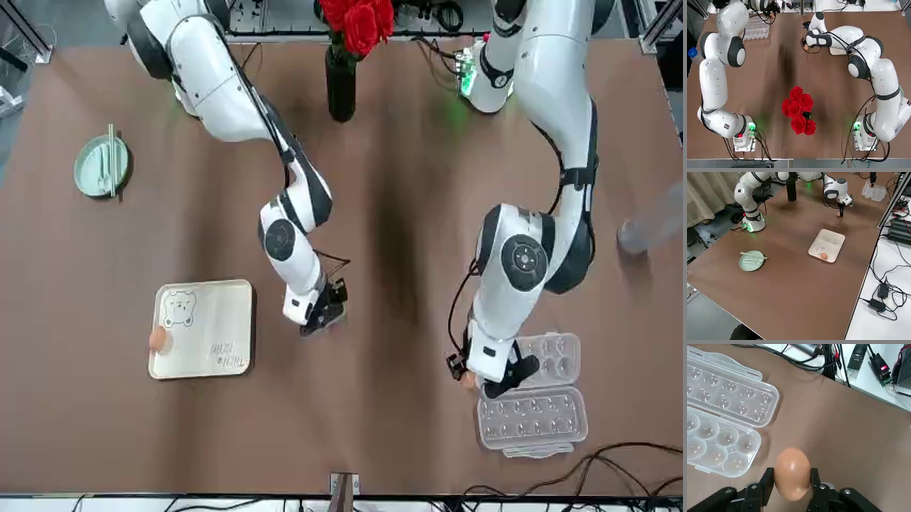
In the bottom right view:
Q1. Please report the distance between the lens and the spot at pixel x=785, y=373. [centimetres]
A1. 36.3

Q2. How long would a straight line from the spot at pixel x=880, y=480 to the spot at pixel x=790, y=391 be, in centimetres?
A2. 32.3

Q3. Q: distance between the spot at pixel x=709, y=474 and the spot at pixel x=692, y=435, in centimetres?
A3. 9.9

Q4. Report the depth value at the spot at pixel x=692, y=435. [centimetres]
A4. 31.5

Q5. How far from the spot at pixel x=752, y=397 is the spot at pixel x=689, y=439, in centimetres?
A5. 16.9

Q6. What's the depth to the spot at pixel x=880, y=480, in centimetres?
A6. 34.4

